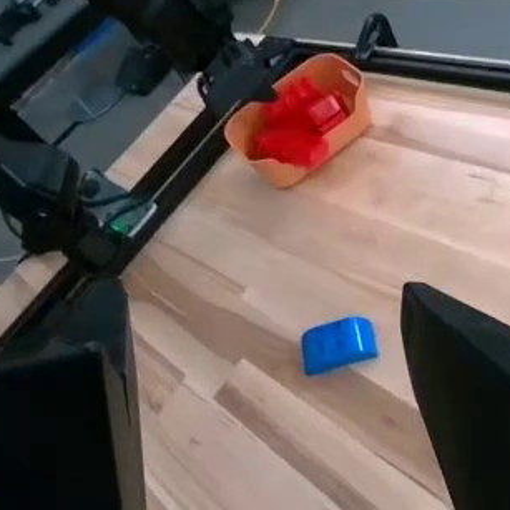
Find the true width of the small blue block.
about 3.4cm
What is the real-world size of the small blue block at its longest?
about 6.1cm
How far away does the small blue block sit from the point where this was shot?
about 43.4cm
